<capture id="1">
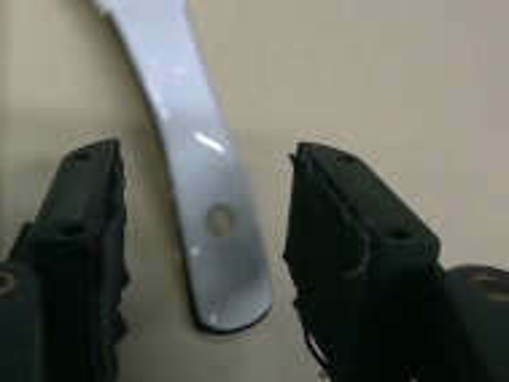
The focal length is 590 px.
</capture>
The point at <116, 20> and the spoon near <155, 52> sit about 1 centimetre from each other.
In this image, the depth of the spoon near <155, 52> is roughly 13 centimetres.
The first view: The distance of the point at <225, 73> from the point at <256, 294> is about 5 centimetres.
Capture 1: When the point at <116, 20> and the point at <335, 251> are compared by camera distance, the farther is the point at <116, 20>.
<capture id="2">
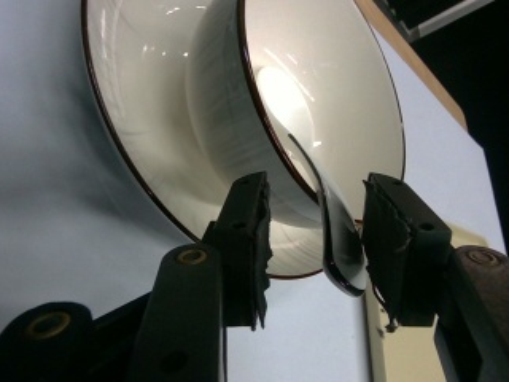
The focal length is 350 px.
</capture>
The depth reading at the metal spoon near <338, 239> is 8 centimetres.
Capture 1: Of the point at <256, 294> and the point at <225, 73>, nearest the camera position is the point at <256, 294>.
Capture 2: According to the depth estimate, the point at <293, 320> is 19 centimetres from the camera.
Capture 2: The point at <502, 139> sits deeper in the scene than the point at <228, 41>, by 98 centimetres.
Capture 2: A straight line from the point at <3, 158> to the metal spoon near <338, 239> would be 11 centimetres long.
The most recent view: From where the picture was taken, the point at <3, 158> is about 12 centimetres away.
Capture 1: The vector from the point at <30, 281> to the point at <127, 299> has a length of 4 centimetres.
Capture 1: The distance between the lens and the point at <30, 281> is 7 centimetres.
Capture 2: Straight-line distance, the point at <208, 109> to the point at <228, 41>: 2 centimetres.
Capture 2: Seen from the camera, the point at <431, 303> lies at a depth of 7 centimetres.
